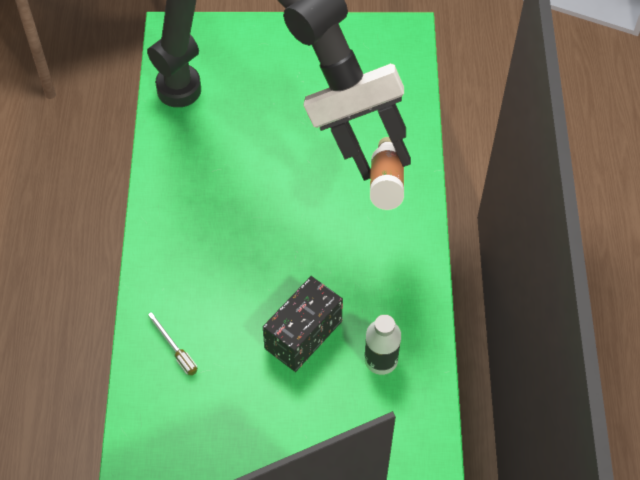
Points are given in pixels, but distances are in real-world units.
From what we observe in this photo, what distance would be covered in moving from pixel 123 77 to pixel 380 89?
157.5 centimetres

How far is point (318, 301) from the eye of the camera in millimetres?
1845

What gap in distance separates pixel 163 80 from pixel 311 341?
59.4cm

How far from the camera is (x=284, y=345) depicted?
1.82m

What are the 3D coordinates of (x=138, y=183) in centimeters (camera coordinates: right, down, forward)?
(-31.5, -9.8, 205.7)

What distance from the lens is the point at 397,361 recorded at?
1869mm

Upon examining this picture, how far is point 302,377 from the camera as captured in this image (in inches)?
73.47

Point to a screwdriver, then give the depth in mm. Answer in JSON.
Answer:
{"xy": [179, 353], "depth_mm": 1867}

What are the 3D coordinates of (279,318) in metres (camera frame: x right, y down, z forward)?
(-0.063, 0.121, 1.830)

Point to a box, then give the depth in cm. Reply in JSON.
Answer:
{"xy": [303, 323], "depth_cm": 182.5}

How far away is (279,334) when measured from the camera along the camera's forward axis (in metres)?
1.81

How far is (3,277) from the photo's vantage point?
9.247 ft

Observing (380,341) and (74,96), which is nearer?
(380,341)

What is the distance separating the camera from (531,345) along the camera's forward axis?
216.2 cm

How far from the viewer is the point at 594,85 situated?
10.246ft

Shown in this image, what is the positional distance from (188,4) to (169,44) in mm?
134

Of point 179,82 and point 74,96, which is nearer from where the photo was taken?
point 179,82

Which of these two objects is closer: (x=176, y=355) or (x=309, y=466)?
(x=309, y=466)

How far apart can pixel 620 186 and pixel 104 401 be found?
136.3cm
